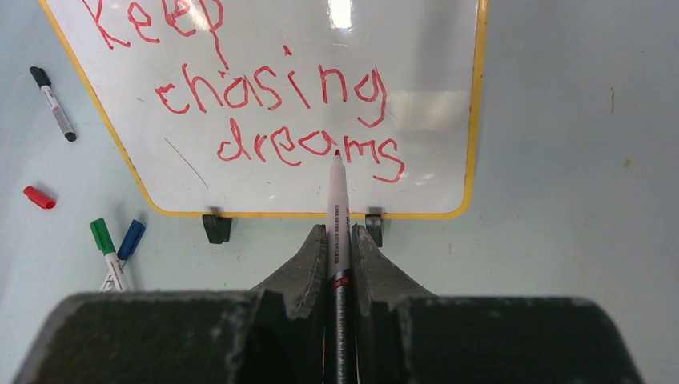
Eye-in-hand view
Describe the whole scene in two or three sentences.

A dark gripper holds a marker in front of a yellow-edged whiteboard with a handwritten message in red. Several capped markers and a loose red cap lie to the left on a pale grey surface. The right side of the surface is mostly bare, with a few small marks.

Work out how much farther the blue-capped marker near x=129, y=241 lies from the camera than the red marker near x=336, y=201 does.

Approx. 20.5 cm

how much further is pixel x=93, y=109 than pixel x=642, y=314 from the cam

Approx. 17.5 cm

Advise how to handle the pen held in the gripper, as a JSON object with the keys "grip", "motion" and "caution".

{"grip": "Hold the barrel firmly without crushing it, leaving the tip clear", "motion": "Move smoothly with light, even pressure when writing", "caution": "Keep the uncapped tip off other surfaces so it doesn't leave stray marks"}

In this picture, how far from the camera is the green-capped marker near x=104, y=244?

Approx. 34.6 cm

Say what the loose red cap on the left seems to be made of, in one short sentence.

It seems to be made of plastic.

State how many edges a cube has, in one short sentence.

A cube has twelve edges.

